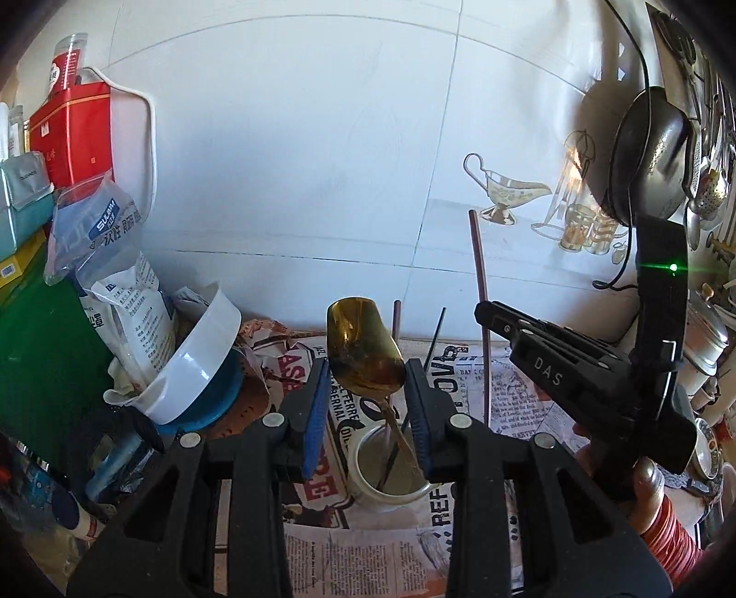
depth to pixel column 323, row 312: 399 millimeters
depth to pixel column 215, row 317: 252 millimeters
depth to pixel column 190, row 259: 334 millimeters
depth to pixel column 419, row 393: 94 millimeters
